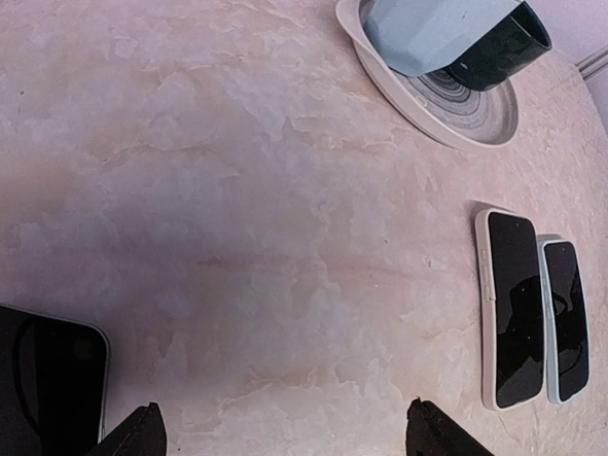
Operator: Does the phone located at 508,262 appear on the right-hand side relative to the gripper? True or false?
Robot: true
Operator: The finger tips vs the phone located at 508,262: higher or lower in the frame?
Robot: lower
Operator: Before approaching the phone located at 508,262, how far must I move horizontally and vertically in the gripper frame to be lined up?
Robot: 17.1 centimeters right / 2.8 centimeters down
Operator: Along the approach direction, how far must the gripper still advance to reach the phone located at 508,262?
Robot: 14.3 centimeters
